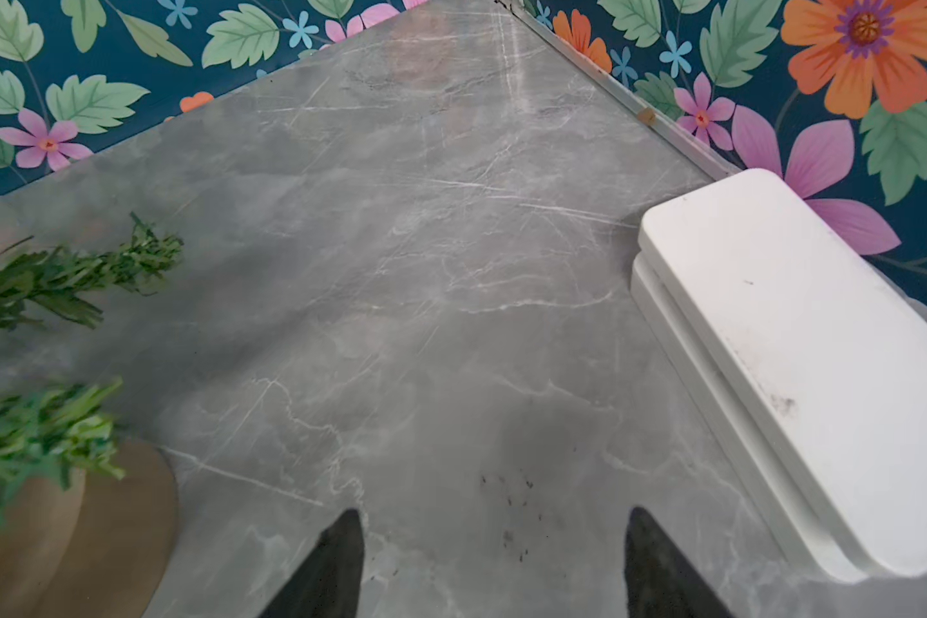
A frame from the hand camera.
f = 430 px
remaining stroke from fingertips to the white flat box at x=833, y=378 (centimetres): 6.1
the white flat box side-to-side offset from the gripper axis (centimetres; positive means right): +12.2
